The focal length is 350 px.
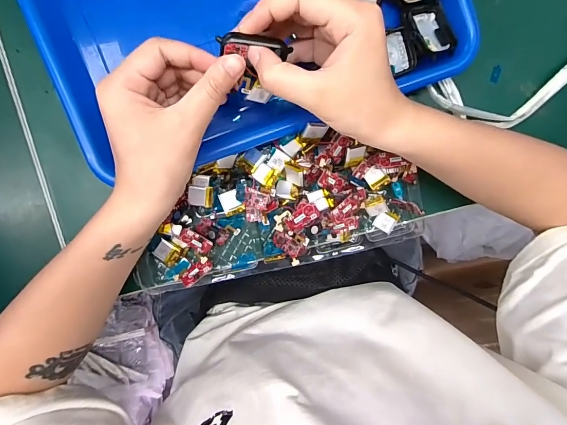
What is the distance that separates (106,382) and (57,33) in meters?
0.797

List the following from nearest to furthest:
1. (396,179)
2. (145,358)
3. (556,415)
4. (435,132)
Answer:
(556,415) → (435,132) → (396,179) → (145,358)

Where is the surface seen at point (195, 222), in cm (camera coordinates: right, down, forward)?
(-7.7, 0.9, 30.9)

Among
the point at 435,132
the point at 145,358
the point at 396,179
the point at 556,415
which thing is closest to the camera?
the point at 556,415

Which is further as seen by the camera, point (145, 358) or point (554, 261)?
point (145, 358)

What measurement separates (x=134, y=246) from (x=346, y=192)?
0.173m

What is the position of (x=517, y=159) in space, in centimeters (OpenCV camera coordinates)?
(17.6, -3.9, 26.4)

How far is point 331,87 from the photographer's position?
21.5 cm

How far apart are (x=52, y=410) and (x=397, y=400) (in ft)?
0.839

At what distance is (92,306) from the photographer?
0.894 ft

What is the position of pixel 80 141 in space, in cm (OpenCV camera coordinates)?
(-15.5, -5.4, 27.0)

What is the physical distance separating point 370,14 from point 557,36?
262 mm

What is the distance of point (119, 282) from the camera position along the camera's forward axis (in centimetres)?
28.8

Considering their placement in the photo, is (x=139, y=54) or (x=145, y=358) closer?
(x=139, y=54)

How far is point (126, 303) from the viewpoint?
0.855 meters

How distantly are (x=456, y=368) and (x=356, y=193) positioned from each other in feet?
0.495

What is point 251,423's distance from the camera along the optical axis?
24.3cm

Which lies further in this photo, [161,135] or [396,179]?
[396,179]

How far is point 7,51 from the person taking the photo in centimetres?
29.7

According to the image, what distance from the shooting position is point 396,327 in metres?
0.310

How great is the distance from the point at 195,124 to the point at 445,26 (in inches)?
8.95

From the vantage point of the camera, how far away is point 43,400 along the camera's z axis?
0.877 ft

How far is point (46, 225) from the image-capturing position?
0.315 m
